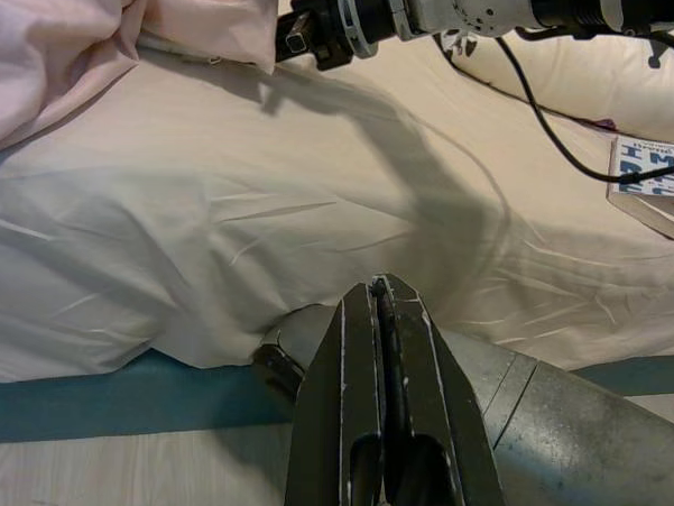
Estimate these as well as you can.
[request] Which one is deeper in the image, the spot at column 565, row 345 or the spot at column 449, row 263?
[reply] the spot at column 565, row 345
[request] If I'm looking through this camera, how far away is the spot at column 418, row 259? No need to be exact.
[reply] around 16 in
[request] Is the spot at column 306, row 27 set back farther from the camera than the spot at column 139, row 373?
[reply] no
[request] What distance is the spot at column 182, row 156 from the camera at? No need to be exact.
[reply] around 13 in
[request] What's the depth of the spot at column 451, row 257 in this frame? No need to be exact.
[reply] around 16 in
